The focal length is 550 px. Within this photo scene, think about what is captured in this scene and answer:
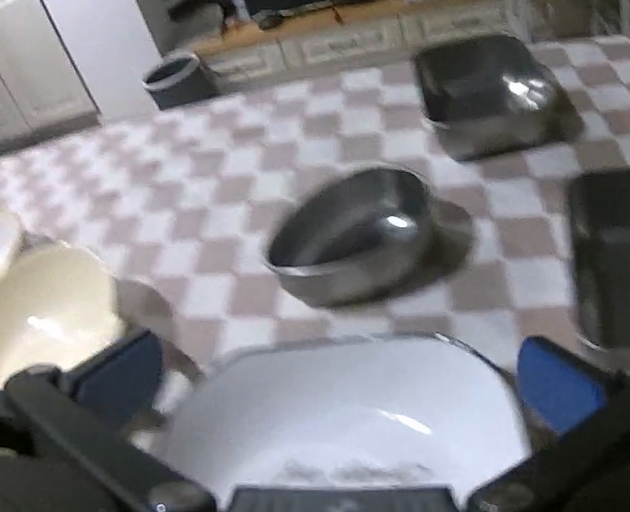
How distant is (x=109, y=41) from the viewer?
6.985 ft

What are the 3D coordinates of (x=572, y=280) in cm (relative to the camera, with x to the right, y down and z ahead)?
(13.8, 1.5, 27.6)

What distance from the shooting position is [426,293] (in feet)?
1.16

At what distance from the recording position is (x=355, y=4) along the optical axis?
1985 mm

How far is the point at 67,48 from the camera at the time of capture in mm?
2160

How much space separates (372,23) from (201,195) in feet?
5.63

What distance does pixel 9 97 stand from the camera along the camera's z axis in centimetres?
241.4

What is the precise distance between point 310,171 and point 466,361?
0.858 feet

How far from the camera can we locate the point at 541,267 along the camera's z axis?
0.34 meters

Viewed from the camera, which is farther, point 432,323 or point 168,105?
point 168,105

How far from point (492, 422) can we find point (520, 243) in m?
0.15

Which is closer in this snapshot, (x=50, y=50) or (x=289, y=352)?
(x=289, y=352)

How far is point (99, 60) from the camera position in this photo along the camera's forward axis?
7.226 feet

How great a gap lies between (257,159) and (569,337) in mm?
329

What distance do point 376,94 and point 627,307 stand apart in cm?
33.3

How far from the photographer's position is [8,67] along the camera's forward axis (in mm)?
2280

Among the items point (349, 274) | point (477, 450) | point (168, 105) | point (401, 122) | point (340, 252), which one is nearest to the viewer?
point (477, 450)

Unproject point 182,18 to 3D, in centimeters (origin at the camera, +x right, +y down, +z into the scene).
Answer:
(-60.1, -104.3, 224.6)

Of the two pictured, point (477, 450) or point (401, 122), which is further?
point (401, 122)

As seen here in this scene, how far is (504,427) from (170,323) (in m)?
0.26

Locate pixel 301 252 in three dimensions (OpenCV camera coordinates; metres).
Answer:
(-0.009, -0.002, 0.386)

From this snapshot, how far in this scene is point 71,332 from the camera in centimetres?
42.7

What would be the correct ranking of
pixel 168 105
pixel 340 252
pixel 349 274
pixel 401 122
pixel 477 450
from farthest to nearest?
pixel 168 105 > pixel 401 122 > pixel 340 252 > pixel 349 274 > pixel 477 450
